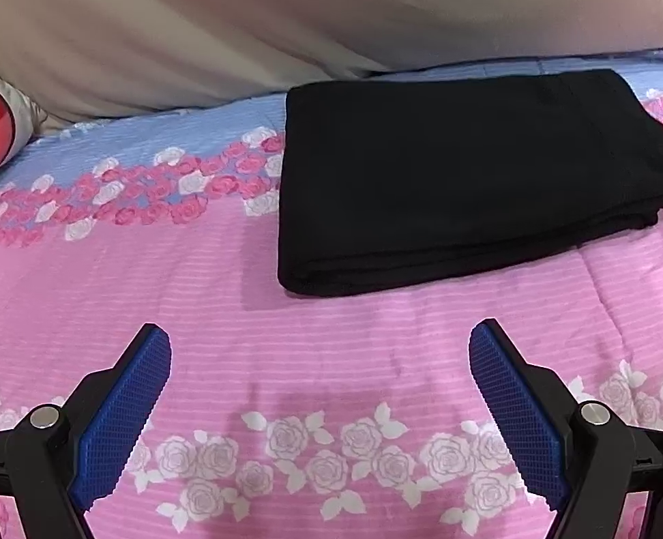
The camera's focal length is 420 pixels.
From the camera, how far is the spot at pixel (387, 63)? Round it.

0.42 m

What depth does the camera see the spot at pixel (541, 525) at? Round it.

0.16 m

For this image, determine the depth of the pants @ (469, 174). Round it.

0.27 m

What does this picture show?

A folded piece of black fabric lies on a pink and blue floral cloth, with two blue-padded gripper fingers in the foreground.

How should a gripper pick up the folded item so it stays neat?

Pinch all the layers together and lift gently.

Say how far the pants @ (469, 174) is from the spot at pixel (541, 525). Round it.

0.22 m

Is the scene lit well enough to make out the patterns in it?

Yes, the lighting is bright enough to see the patterns clearly.

